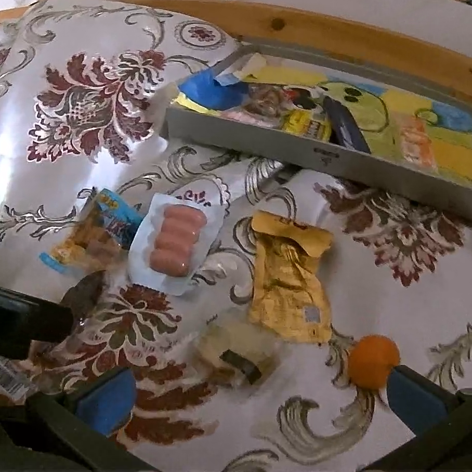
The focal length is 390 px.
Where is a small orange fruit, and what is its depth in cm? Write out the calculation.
Position in the image: (376, 354)
Opposite edges: (355, 385), (388, 338)
Apparent size = √((388 − 355)² + (385 − 338)²) = 57 px
Physical size ≈ 3.8 cm
Depth = focal length × physical size ÷ apparent size = 390 × 3.8 ÷ 57 = 26.0 cm
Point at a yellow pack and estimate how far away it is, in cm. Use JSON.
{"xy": [289, 302], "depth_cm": 28.4}
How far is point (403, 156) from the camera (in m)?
0.33
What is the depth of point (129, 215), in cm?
32.0
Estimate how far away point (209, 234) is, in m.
0.31
